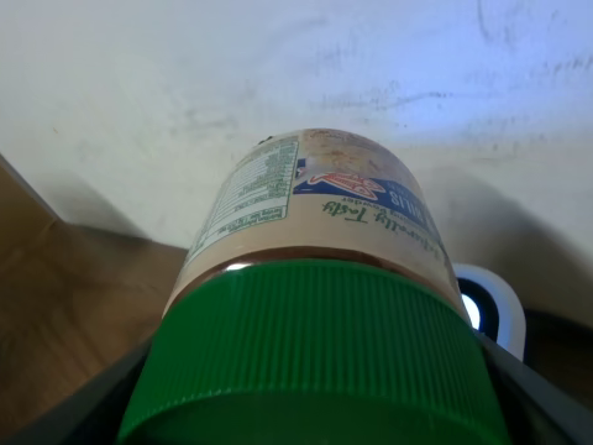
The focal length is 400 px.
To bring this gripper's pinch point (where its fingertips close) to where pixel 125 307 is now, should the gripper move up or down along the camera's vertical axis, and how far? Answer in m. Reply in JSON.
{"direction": "down", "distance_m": 0.056}

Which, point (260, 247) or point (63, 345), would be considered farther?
point (63, 345)

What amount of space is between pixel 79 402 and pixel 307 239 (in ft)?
0.152

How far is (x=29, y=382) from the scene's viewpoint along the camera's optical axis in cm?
39.7

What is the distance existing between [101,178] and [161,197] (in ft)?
0.398

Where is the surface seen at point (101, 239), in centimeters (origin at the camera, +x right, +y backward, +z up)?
(-29.9, -62.3, -2.6)

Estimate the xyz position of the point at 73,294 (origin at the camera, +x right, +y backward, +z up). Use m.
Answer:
(-0.280, -0.509, -0.091)

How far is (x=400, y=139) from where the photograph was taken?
0.192 metres

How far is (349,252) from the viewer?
6.9 cm

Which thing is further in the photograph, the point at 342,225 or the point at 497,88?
the point at 497,88

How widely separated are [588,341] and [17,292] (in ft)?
2.272

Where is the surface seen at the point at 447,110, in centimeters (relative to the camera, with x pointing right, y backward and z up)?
(6.4, -16.7, 4.7)

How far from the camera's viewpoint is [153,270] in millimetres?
468

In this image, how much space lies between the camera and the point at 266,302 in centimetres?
6.3

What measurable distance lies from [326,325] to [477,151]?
0.143 m

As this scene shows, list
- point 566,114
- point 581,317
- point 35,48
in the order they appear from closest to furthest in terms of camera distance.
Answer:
point 566,114
point 581,317
point 35,48

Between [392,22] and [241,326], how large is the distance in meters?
0.142

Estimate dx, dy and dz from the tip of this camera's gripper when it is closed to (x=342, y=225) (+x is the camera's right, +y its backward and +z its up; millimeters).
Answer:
(6, 20, 34)

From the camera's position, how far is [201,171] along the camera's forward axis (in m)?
0.328

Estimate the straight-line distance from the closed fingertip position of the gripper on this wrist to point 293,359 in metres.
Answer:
0.043

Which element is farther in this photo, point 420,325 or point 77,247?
point 77,247

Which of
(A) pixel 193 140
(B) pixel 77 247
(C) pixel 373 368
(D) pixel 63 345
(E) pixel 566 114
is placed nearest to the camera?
(C) pixel 373 368

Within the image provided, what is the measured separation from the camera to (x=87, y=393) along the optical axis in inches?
2.68

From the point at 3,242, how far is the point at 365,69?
79.9cm

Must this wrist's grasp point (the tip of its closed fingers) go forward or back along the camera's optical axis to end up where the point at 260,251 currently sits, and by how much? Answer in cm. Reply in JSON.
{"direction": "back", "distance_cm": 2.3}

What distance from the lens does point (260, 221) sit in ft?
0.259

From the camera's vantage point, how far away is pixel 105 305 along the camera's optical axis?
0.452 metres
